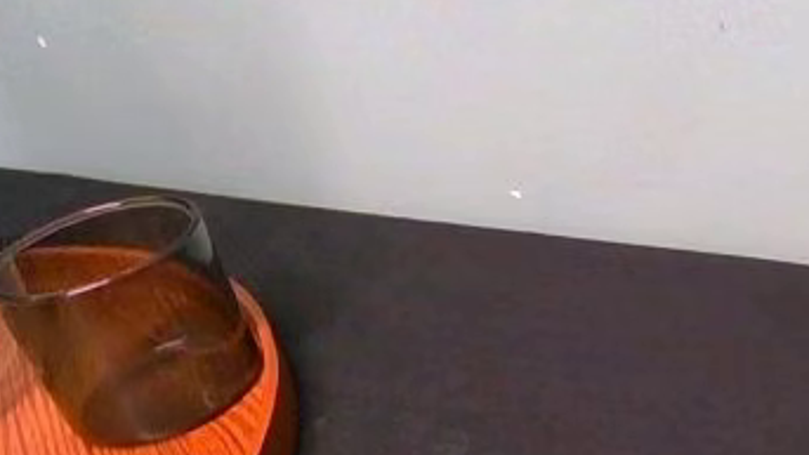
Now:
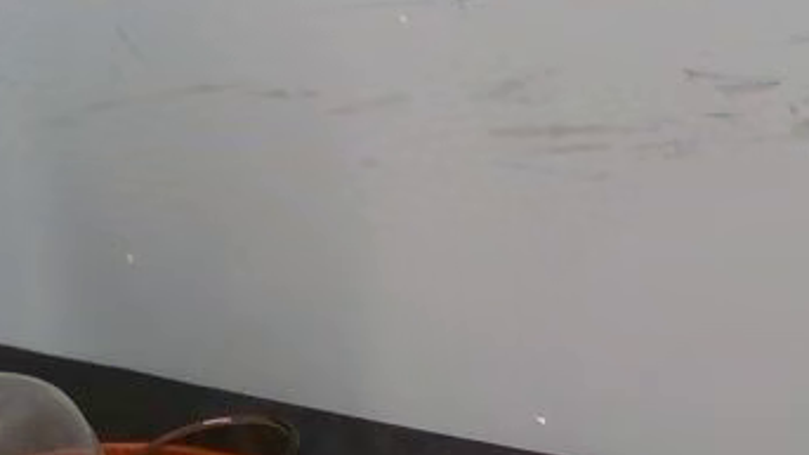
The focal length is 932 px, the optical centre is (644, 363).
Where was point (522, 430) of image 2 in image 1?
[494, 208]
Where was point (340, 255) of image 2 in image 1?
[262, 11]
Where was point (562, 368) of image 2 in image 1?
[531, 128]
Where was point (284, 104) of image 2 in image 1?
out of view
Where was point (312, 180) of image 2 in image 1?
out of view
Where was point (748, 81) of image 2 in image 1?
out of view
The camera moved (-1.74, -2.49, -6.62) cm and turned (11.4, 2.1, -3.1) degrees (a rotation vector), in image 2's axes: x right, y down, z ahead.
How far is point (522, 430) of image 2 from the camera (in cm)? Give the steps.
Match in image 1: (494, 208)
Lens distortion: small
With the camera's turn undone = (494, 208) rotated by (-11.4, -2.1, 3.1) degrees = (465, 386)
Parallax in x = 465 - 522 = -57 px
Pixels from centre = 465 - 644 = -179 px
Depth = (focal length × move right - pixels from centre × move ahead) / parallax = (932 × (-1.74) - (-179) × (-6.62)) / (-57) = (-1621.68 - 1184.98) / (-57) = -2806.66 / (-57) = 49.2 cm
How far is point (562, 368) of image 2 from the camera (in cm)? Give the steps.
Match in image 1: (531, 128)
Lens distortion: small
With the camera's turn undone = (531, 128) rotated by (-11.4, -2.1, 3.1) degrees = (508, 311)
Parallax in y = 311 - 368 = -57 px
Pixels from centre = 311 - 363 = -52 px
Depth = (focal length × move down - pixels from centre × move ahead) / parallax = (932 × (-2.49) - (-52) × (-6.62)) / (-57) = (-2320.68 - 344.24) / (-57) = -2664.92 / (-57) = 46.8 cm
